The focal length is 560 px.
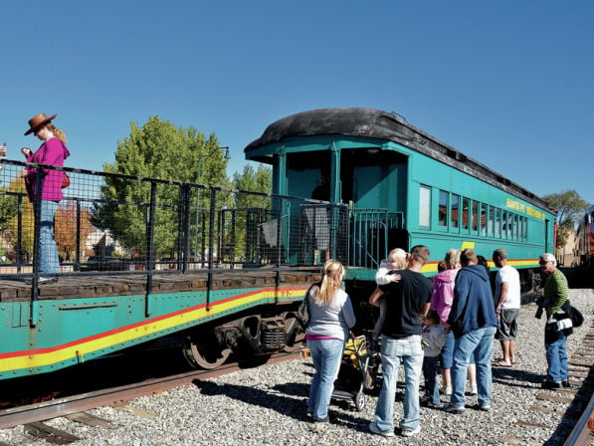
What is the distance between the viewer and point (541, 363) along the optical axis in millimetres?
8359

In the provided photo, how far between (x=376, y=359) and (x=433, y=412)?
0.91m

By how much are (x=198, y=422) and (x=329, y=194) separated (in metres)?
4.81

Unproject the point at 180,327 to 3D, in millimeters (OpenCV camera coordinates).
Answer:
(-1193, 1065, 5729)

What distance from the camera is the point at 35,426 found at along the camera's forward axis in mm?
4798

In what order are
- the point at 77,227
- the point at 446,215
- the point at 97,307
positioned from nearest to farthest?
the point at 97,307 → the point at 77,227 → the point at 446,215

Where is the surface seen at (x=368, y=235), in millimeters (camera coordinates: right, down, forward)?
(1168, 203, 9327)

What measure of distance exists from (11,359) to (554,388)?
239 inches

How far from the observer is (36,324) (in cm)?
437

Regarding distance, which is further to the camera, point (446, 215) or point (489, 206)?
point (489, 206)

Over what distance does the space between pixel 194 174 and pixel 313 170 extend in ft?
53.1

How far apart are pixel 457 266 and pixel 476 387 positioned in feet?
4.51

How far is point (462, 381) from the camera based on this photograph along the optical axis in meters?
5.80

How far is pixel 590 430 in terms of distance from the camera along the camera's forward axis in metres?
5.26

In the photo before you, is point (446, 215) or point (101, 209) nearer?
point (101, 209)

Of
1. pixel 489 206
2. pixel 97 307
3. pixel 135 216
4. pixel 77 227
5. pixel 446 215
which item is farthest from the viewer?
pixel 489 206

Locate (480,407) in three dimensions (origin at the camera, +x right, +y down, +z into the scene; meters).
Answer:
(1.91, 1.93, 6.01)

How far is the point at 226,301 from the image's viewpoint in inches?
248

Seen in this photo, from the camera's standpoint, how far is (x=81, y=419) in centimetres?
503

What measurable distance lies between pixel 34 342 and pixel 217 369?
2.95 meters

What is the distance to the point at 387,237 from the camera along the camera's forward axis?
8.96 m

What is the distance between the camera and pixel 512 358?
27.6ft

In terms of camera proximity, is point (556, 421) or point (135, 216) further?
point (135, 216)
